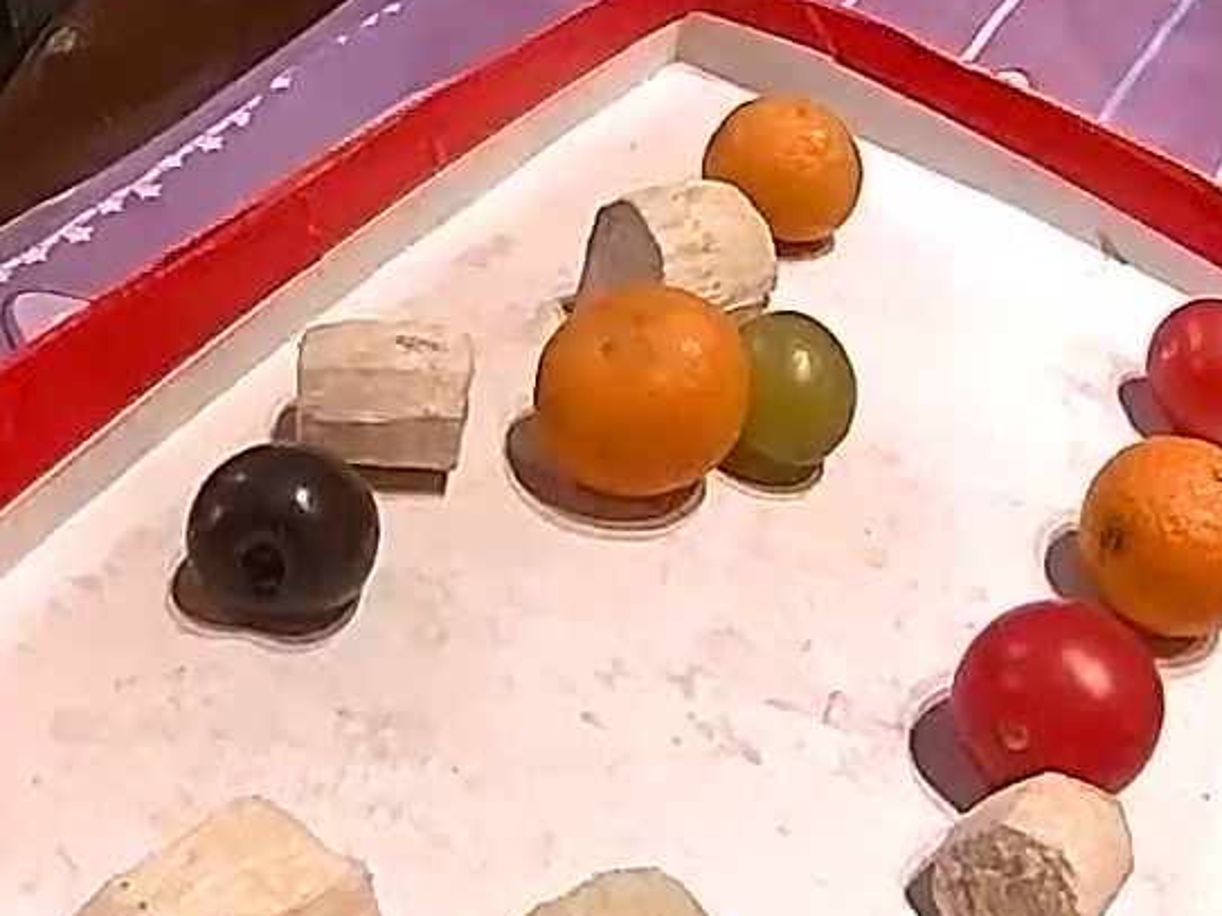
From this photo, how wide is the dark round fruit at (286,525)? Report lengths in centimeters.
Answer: 2.8
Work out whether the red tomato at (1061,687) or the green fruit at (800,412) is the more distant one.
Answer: green fruit
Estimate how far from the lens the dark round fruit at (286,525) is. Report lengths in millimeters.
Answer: 191
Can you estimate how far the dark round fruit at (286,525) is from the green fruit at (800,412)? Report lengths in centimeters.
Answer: 9.2
